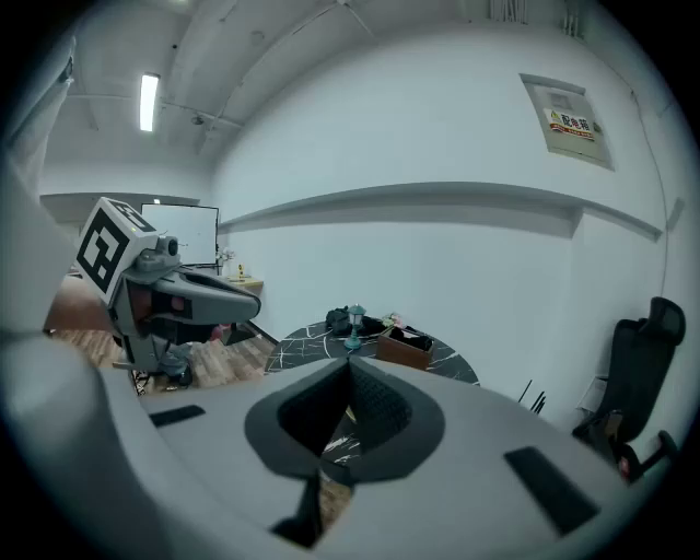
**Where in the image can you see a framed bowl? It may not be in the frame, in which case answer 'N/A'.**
N/A

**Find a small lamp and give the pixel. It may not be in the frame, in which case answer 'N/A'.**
(x=354, y=324)

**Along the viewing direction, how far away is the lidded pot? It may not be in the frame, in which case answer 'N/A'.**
N/A

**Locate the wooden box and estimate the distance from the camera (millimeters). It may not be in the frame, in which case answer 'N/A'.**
(x=407, y=347), 533 mm

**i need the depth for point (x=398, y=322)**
778 mm.

